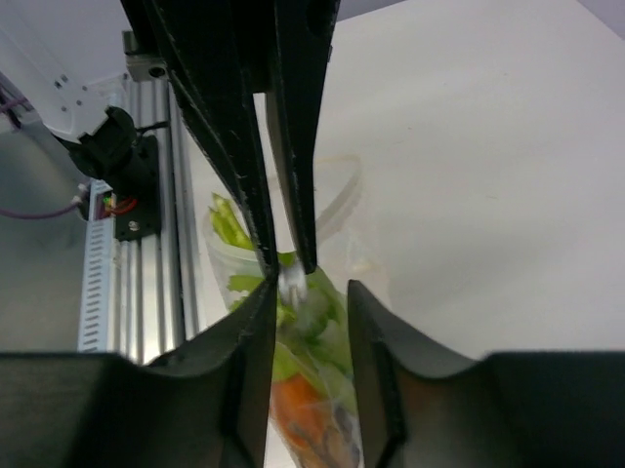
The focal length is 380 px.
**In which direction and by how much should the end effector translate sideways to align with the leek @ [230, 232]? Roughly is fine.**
Left: 4 cm.

